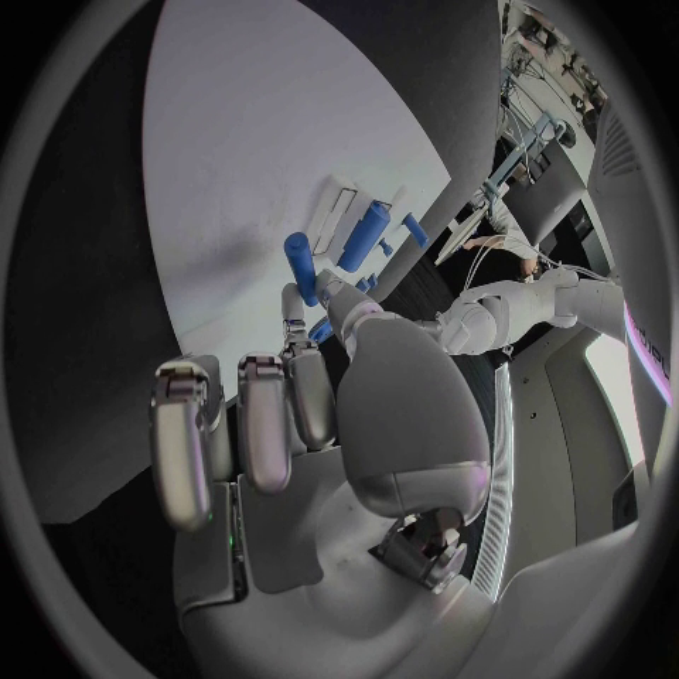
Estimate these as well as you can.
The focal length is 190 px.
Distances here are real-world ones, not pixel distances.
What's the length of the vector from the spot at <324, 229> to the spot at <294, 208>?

~1.2 inches

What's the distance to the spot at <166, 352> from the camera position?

4.8 inches, roughly.

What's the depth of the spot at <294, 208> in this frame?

Looks like 4.7 inches.

